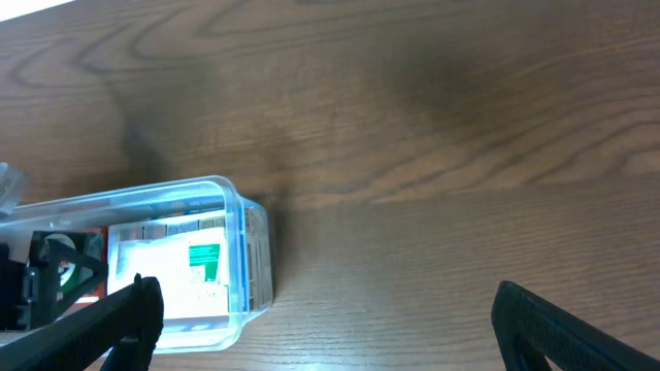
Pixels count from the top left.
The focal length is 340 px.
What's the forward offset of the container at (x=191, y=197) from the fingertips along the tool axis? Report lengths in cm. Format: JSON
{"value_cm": 19.9}
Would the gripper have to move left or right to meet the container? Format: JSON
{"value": "left"}
